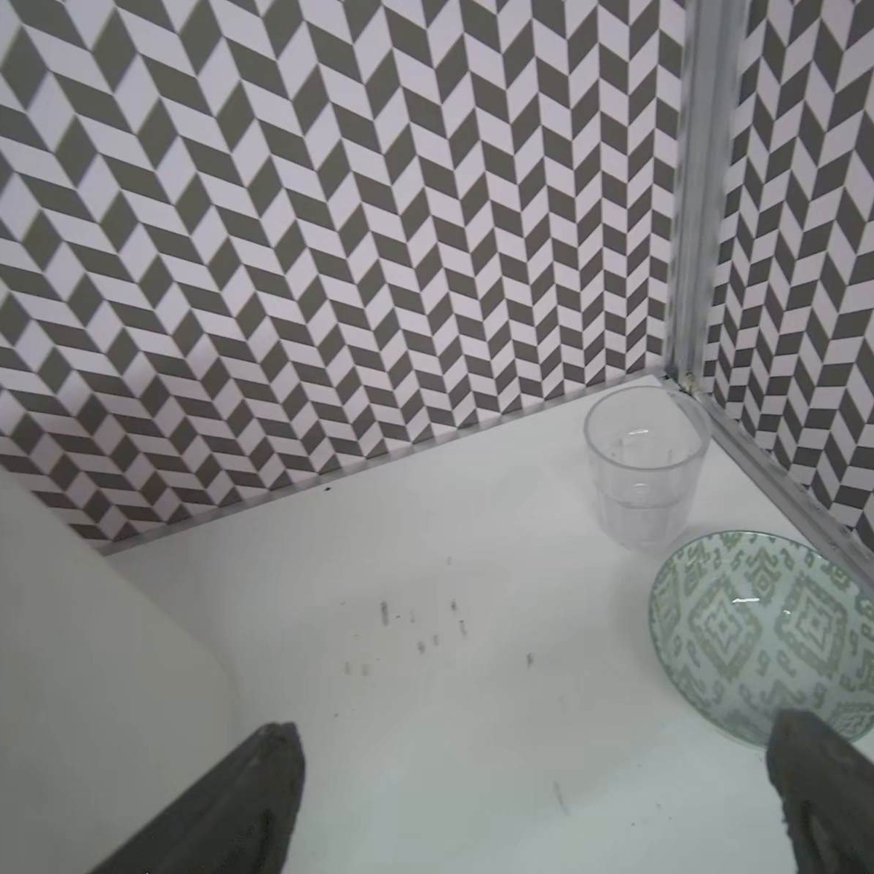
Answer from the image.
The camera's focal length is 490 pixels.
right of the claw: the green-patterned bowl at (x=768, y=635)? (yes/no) yes
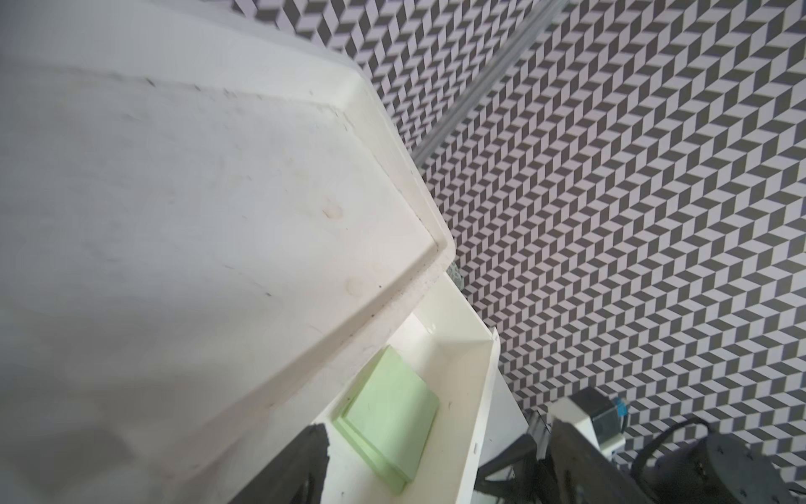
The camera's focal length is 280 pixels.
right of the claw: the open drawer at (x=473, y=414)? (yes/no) yes
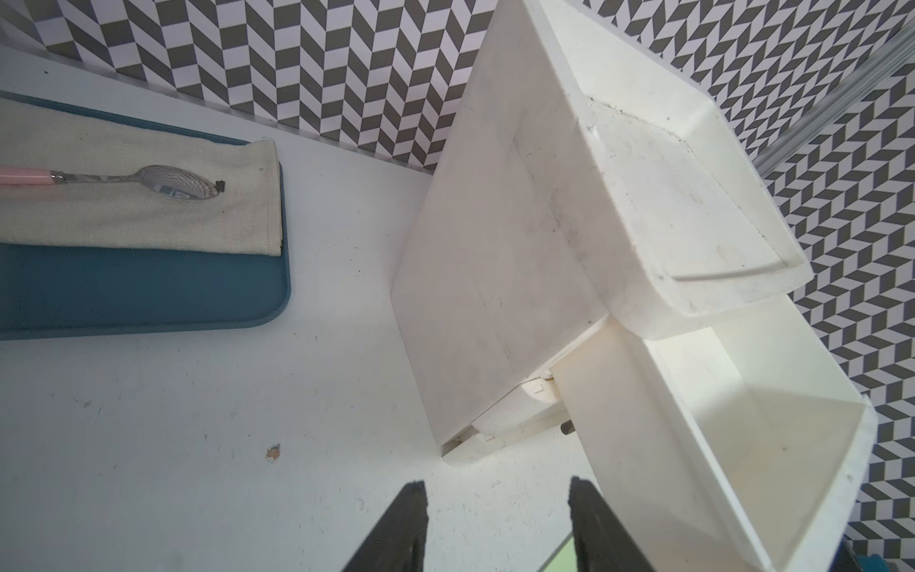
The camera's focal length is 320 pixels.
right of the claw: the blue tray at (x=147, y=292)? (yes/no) no
